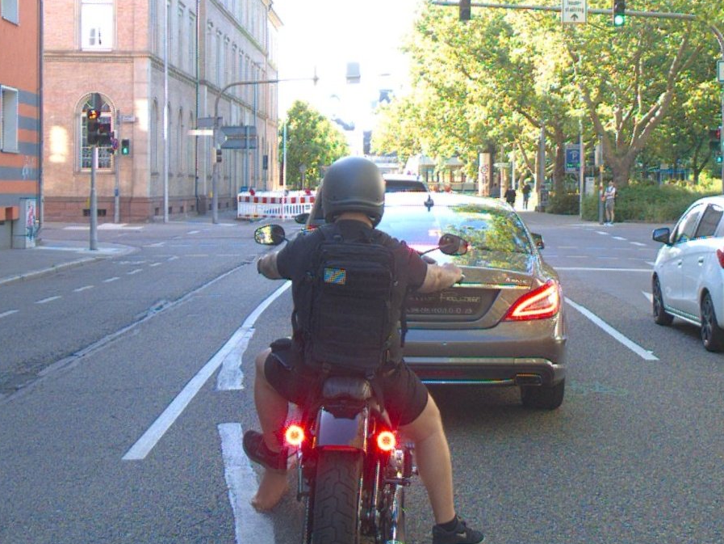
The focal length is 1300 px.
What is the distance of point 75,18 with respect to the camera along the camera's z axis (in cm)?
4822

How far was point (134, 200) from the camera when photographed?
48.6 metres

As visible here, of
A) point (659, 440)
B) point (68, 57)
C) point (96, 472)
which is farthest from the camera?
point (68, 57)

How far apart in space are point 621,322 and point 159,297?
267 inches

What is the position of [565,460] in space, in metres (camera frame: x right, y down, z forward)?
(1.15, 1.01, 7.40)

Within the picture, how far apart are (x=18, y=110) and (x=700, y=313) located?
20.5m

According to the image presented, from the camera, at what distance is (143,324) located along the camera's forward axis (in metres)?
14.8

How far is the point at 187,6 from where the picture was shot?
5668 centimetres

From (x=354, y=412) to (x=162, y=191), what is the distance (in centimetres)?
4755

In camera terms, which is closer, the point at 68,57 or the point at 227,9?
the point at 68,57

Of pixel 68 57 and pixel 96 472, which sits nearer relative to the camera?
pixel 96 472

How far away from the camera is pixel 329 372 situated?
4.98m

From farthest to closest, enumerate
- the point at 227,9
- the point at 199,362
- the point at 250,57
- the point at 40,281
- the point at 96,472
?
the point at 250,57
the point at 227,9
the point at 40,281
the point at 199,362
the point at 96,472

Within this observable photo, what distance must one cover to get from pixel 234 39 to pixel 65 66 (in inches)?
964

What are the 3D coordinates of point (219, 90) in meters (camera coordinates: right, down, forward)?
(-7.11, -8.63, 64.75)

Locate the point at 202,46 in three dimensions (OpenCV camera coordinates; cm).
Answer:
(-743, -1001, 6053)

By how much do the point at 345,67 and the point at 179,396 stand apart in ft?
141

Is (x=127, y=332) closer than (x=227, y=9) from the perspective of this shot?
Yes

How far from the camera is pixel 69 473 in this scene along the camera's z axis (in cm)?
723

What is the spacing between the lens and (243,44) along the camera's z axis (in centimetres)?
7597

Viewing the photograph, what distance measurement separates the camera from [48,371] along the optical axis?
11352mm

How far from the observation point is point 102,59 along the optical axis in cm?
4827

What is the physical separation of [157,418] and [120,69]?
41.0 meters
